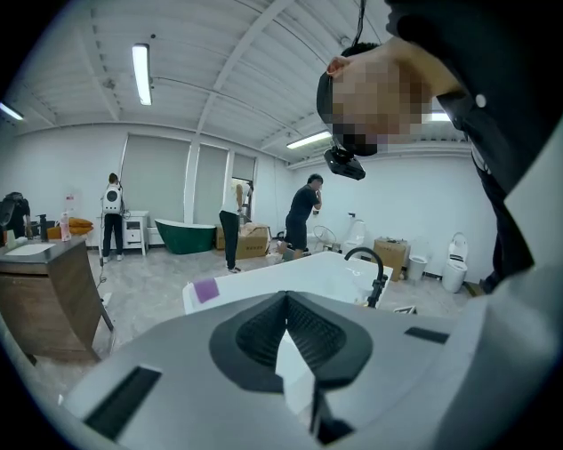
Point (175, 122) sits 2.04 m from the camera.
Checking point (253, 265) against point (224, 195), the farther from the camera turns out to be point (224, 195).
The image puts point (280, 117) at a depth of 2.30 m.
